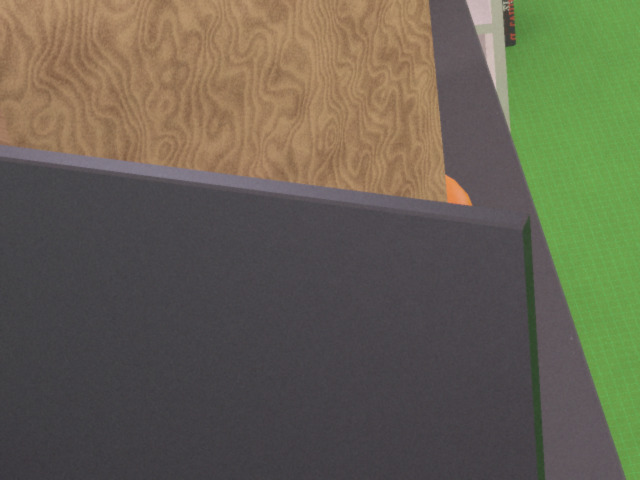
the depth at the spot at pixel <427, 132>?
996 mm
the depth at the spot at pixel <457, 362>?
537 mm
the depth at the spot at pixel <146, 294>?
571 mm
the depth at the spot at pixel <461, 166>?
1274 mm
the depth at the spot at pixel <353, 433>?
576 mm
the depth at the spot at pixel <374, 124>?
944 mm
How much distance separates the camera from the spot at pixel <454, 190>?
1134 mm
